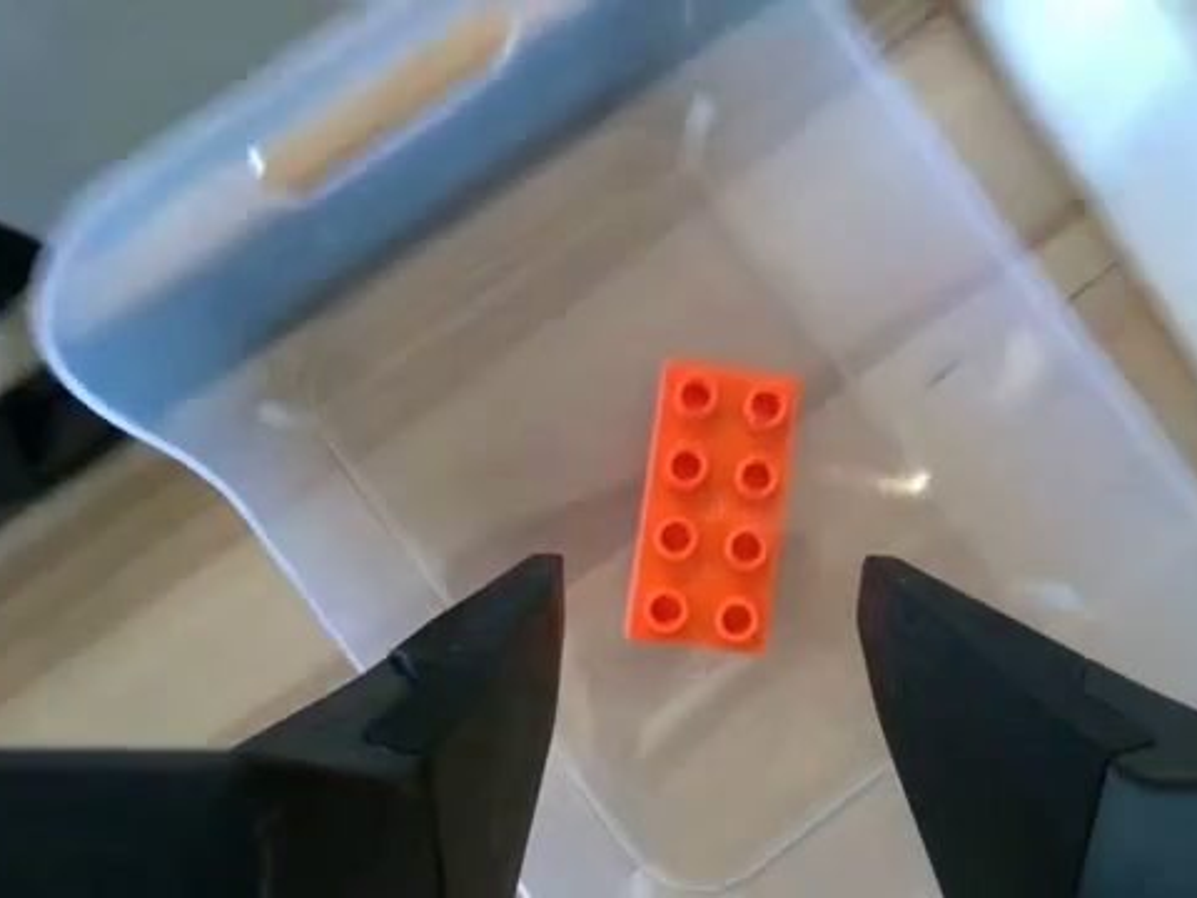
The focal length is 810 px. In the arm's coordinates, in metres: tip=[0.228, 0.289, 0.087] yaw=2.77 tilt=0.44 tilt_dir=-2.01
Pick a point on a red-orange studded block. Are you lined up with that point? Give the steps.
Red-orange studded block: at (706, 500)
Where the gripper would land: (689, 571)
Error right in the image ~ 0.004 m
Error up in the image ~ 0.015 m
Image right, in the arm's axes = (cos(yaw), sin(yaw)) = (cos(2.77), sin(2.77)) = (-0.932, 0.363)
Image up, in the arm's axes = (-sin(yaw), cos(yaw)) = (-0.363, -0.932)
Move = error right * image right + error up * image up = 0.004 * (-0.932, 0.363) + 0.015 * (-0.363, -0.932) = (-0.009, -0.013) m
New position = tip + move = (0.228, 0.289) + (-0.009, -0.013) = (0.219, 0.276) m
Length of the move = sqrt((-0.009)**2 + (-0.013)**2) = 0.016 m
Lined up (within 0.02 m)? 0.016 < 0.02, so yes
